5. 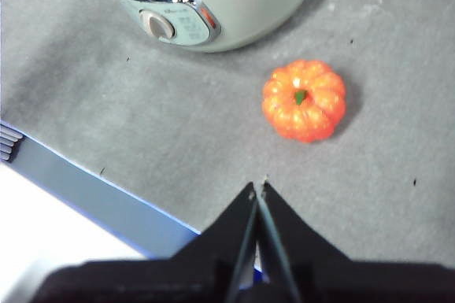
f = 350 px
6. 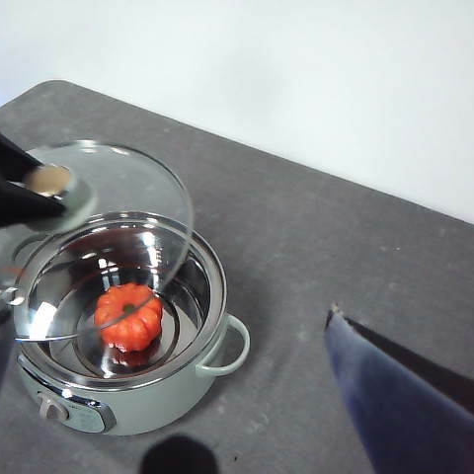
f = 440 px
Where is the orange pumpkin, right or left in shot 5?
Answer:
right
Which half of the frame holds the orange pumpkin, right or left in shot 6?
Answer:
left
